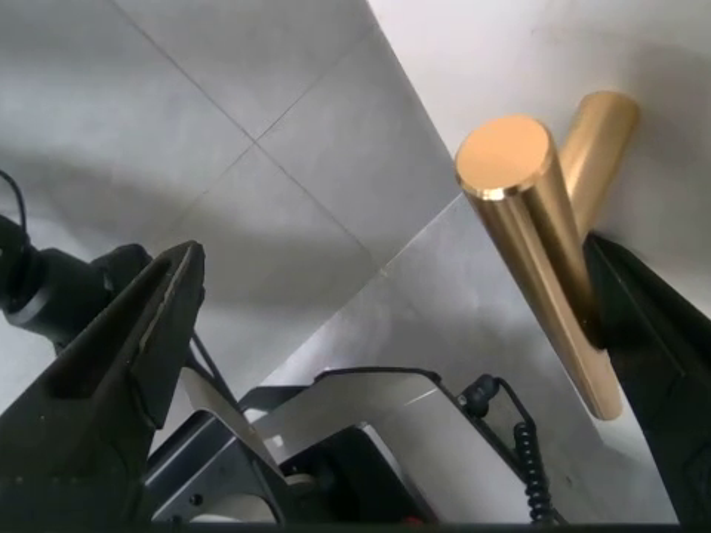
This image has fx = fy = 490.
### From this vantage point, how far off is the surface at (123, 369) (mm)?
82 mm.

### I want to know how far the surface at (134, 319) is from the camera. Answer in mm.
92 mm.

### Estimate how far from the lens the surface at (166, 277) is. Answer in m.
0.104 m.

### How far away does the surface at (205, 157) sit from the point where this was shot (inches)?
23.7 in.

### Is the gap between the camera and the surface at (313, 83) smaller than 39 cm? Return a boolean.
False

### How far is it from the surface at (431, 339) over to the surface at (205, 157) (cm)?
45.7 cm.

